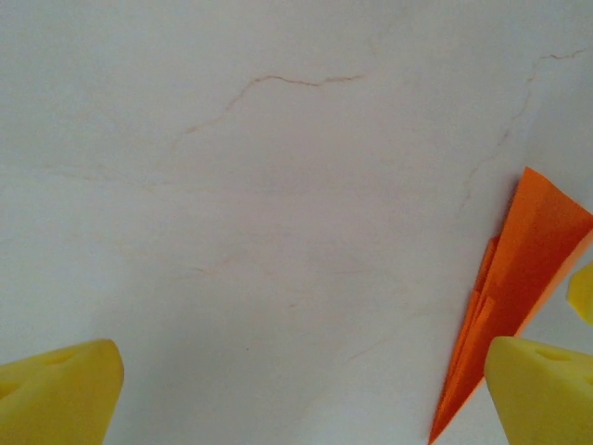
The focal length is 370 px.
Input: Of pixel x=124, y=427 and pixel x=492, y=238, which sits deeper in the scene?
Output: Pixel x=492, y=238
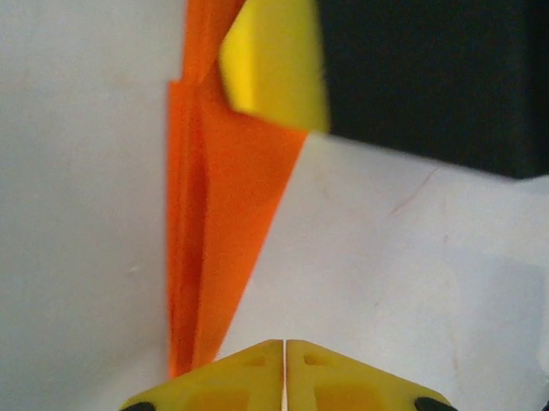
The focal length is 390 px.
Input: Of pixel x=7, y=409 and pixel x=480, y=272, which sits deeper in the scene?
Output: Pixel x=480, y=272
